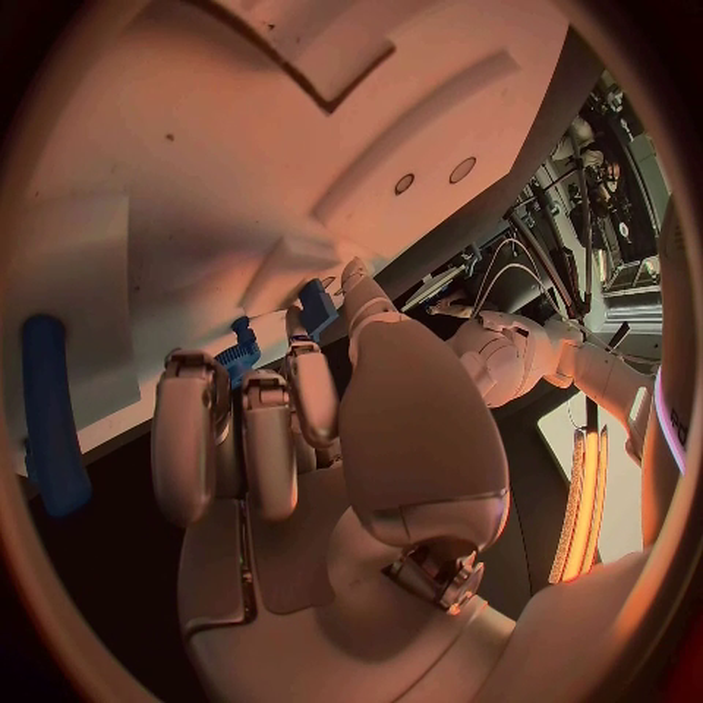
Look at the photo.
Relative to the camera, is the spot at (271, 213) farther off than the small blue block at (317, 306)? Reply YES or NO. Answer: NO
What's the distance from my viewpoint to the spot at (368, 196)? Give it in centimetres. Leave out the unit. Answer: 8.2
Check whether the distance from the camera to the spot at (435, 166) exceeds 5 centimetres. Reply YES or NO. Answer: YES
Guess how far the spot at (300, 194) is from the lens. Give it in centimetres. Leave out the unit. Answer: 6.9
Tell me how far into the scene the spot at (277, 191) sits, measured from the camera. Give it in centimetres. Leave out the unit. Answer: 6.1
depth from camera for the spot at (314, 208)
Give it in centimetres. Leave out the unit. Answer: 8.1
